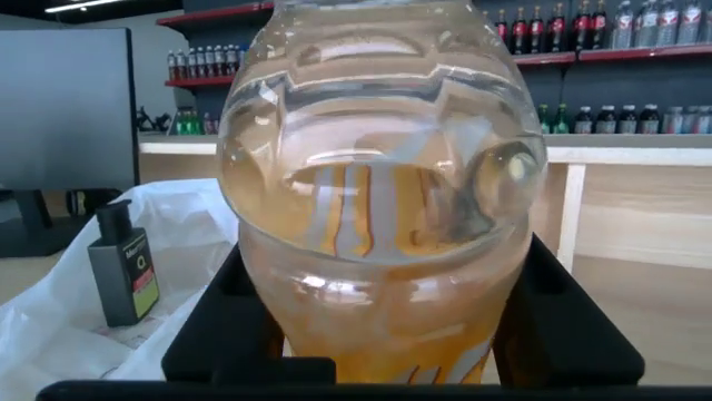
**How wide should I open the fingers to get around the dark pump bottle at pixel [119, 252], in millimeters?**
My estimate is 65 millimeters.

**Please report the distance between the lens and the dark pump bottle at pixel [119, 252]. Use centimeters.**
41.5 centimeters or so.

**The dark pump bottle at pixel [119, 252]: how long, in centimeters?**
Roughly 14.3 centimeters at its longest.

